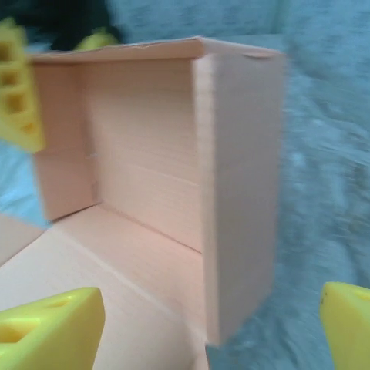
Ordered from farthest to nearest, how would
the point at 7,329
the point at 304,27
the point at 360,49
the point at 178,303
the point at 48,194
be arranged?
the point at 304,27 > the point at 360,49 > the point at 48,194 > the point at 178,303 > the point at 7,329

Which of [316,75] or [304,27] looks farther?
[304,27]

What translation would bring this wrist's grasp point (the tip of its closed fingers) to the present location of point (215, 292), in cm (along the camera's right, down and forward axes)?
(0.2, 0.1, 0.8)

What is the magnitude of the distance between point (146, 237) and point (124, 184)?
0.125 ft

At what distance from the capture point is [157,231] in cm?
19.2

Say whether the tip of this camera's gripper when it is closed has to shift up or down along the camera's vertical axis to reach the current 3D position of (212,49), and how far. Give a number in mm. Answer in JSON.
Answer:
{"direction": "up", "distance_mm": 70}

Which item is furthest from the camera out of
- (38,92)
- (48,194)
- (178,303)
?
(48,194)

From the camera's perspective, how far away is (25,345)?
6.2 centimetres

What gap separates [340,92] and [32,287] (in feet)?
1.965

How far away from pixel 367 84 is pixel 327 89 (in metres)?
0.086

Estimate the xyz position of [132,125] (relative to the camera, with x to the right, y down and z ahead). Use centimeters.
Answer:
(-3.0, -3.4, 17.7)

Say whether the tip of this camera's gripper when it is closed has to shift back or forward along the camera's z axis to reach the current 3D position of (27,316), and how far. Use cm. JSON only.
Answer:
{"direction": "back", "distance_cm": 1.8}

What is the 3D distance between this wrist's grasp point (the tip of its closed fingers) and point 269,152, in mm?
53

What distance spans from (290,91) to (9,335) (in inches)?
22.55

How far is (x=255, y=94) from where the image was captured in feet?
0.294

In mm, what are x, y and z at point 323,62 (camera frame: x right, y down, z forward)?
(314, -280, 658)

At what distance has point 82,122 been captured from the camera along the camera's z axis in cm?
20.2

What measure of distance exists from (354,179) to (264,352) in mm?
266

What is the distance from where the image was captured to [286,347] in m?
0.244

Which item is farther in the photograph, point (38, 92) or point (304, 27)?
point (304, 27)

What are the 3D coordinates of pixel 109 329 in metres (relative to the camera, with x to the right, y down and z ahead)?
(-0.032, 0.062, 0.132)

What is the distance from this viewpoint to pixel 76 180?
21.1 centimetres

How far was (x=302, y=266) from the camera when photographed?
0.298 m

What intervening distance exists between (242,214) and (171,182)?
0.076 meters

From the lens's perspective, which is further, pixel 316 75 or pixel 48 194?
pixel 316 75

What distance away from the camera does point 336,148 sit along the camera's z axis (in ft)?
1.433

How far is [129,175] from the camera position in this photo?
0.193 meters
